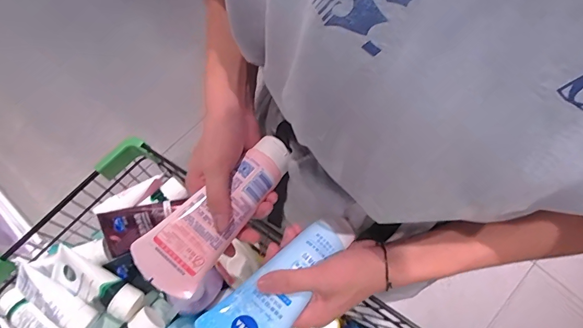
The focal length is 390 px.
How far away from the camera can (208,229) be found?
1.166ft

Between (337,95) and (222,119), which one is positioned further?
(222,119)

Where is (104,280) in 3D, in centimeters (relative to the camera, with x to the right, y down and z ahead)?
(-27.5, 17.1, 56.5)

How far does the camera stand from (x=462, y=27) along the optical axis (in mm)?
179

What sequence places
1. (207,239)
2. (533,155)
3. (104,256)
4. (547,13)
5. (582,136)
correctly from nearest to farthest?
(547,13)
(582,136)
(533,155)
(207,239)
(104,256)

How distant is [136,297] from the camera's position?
568 mm

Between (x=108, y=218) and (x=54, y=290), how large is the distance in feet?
0.430

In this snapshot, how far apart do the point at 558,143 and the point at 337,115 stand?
12.8 centimetres

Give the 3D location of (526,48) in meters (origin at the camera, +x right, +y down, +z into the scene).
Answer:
(0.101, -0.050, 0.172)

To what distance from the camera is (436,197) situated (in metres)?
0.262

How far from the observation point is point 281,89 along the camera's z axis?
313mm

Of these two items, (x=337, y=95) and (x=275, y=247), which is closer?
(x=337, y=95)

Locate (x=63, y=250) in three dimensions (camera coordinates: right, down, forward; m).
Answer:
(-0.345, 0.131, 0.582)

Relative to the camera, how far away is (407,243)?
360 millimetres

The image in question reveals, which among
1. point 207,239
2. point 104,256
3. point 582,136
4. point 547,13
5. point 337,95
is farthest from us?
point 104,256

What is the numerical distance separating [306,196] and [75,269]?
0.401m

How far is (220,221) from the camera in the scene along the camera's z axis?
0.350 metres

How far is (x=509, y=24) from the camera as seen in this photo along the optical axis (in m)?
0.168

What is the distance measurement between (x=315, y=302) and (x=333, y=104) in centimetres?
18.6

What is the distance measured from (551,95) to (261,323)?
0.871 ft

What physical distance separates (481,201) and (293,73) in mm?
154

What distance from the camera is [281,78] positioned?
31.0cm

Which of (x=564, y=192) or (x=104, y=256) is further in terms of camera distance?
(x=104, y=256)
